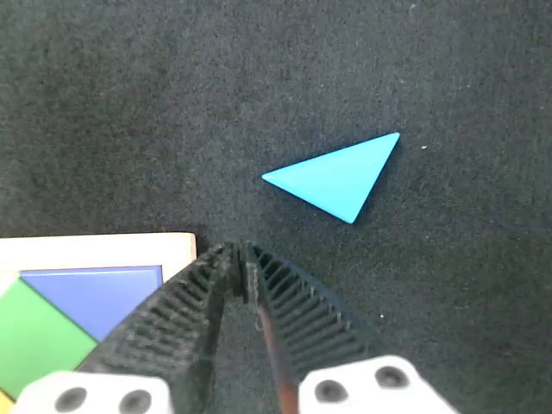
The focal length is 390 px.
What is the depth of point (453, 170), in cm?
13.8
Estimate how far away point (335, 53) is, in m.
0.133
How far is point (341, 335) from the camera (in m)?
0.089
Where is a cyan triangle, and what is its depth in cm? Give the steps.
Position in the image: (336, 177)
Edges: (330, 153), (352, 222)
Apparent span = √((352 − 330)² + (222 − 153)²) = 72 px
True span ≈ 2.5 cm
Distance = focal length × true span / apparent span = 390 × 2.5 / 72 = 13.5 cm
